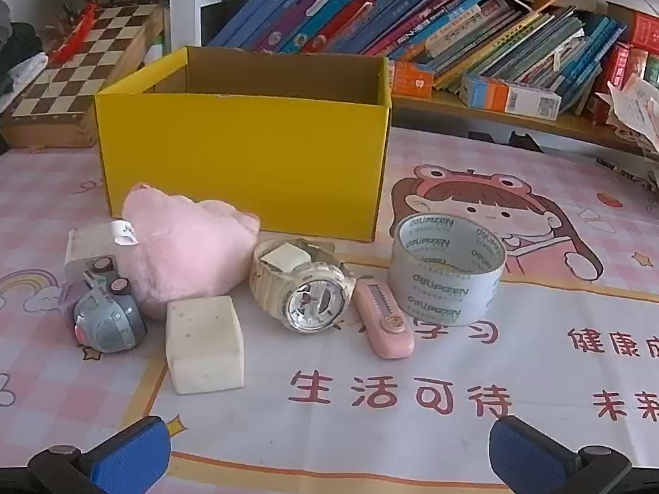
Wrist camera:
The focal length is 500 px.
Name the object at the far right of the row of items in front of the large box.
It is a roll of tape.
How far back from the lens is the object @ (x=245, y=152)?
36.5 cm
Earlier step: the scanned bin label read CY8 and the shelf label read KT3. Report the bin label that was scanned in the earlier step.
The scanned bin label was CY8.
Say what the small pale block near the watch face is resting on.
On the watch.
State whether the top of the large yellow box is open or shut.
The top of the yellow box is open.
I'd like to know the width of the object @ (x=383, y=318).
2.7 cm
